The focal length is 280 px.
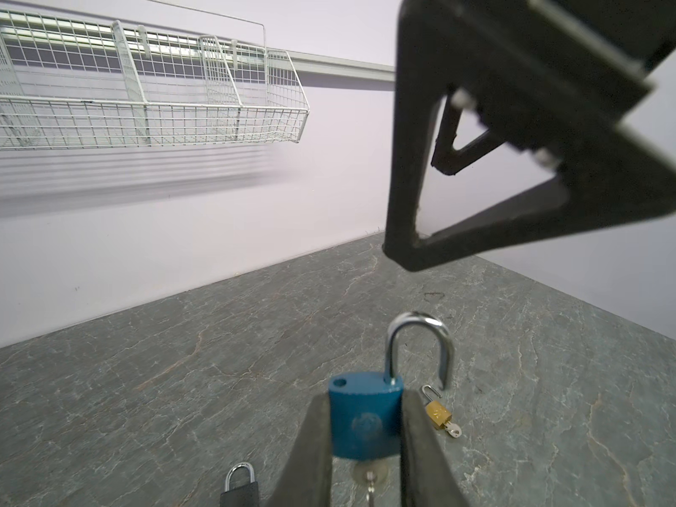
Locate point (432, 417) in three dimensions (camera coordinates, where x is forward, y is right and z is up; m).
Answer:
(0.320, 0.109, -0.175)

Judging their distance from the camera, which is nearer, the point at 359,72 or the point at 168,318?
the point at 168,318

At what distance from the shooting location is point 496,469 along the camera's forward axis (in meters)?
0.280

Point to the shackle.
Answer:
[418,338]

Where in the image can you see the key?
(371, 476)

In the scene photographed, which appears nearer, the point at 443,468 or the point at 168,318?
the point at 443,468

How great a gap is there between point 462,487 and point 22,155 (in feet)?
2.205

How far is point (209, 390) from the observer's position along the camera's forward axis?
1.229 feet

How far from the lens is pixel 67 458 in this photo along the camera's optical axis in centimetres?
31.1

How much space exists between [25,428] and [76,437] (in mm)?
64

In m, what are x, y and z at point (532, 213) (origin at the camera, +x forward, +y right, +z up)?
(0.067, 0.049, 0.009)

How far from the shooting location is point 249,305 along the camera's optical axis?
0.527m

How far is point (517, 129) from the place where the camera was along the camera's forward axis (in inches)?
2.21

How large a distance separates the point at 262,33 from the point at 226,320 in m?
0.471

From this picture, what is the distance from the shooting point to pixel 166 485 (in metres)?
0.285

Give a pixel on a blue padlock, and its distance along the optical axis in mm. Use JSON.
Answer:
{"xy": [363, 421], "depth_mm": 90}

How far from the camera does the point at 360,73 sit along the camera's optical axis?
639mm

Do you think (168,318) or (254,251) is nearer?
(168,318)

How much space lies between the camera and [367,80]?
69.5 centimetres

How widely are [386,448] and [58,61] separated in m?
0.564
